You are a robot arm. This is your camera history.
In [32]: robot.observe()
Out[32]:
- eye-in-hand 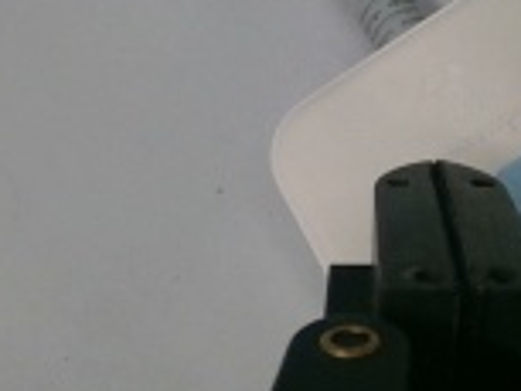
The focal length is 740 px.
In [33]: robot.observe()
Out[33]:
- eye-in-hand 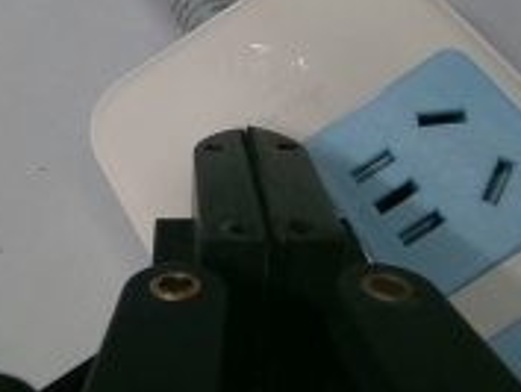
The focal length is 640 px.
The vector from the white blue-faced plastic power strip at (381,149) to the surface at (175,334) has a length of six centimetres.
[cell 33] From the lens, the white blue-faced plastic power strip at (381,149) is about eleven centimetres away.
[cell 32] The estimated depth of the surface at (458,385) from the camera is seven centimetres.
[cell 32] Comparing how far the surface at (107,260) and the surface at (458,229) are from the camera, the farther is the surface at (107,260).
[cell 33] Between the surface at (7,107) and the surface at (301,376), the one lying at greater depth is the surface at (7,107).
